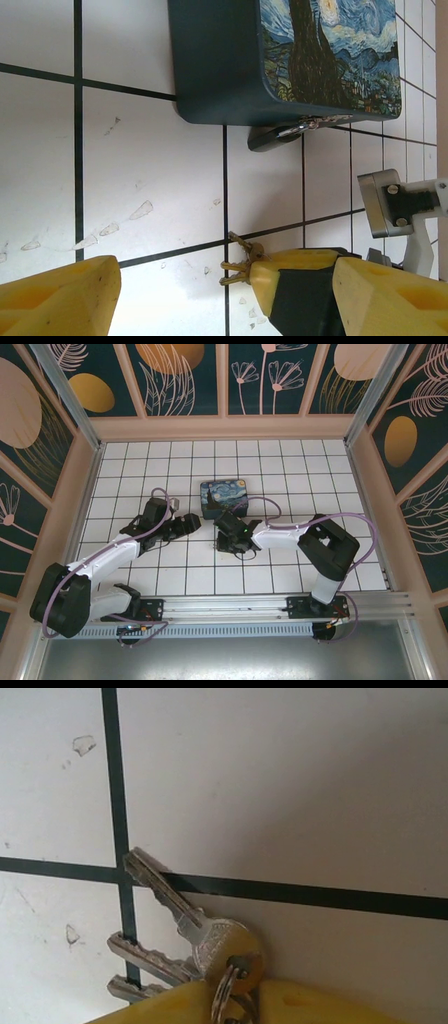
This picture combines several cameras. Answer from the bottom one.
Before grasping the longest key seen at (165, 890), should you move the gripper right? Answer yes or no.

no

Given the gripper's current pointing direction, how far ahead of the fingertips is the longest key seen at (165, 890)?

Roughly 13 millimetres ahead of the tips.

